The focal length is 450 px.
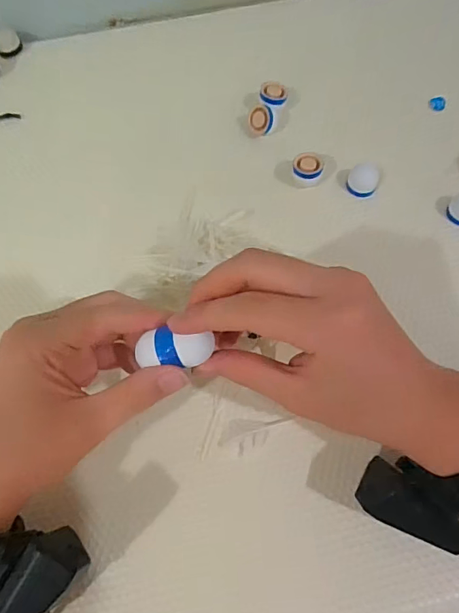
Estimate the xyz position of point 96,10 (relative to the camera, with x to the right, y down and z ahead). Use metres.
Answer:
(-0.150, -0.332, 0.503)

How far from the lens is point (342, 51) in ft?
1.550

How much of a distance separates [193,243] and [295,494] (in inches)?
8.27

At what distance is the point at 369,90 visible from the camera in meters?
0.463

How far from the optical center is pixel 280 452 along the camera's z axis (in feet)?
1.064

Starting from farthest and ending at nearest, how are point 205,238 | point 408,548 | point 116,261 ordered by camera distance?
1. point 116,261
2. point 205,238
3. point 408,548

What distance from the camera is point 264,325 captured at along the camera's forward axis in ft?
0.721

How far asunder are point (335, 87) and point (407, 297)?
23.7 cm

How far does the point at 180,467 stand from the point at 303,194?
0.254m

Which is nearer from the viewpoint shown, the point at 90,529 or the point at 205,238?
the point at 90,529

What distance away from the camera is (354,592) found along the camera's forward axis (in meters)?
0.289

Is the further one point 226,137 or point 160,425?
point 226,137

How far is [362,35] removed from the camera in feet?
1.571

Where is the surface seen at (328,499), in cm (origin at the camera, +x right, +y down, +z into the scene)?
(6.9, 13.4, 31.1)

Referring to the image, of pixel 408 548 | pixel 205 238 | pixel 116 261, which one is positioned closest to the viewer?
pixel 408 548

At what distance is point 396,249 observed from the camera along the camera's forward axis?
0.386 meters

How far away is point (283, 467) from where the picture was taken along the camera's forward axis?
321 mm

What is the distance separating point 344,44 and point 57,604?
0.556m

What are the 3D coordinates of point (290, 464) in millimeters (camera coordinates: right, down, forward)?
(44, 113, 321)

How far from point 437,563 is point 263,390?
17.6 centimetres

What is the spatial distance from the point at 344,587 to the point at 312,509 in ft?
0.161

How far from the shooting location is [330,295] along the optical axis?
0.683 ft

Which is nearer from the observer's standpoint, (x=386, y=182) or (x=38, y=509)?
(x=38, y=509)
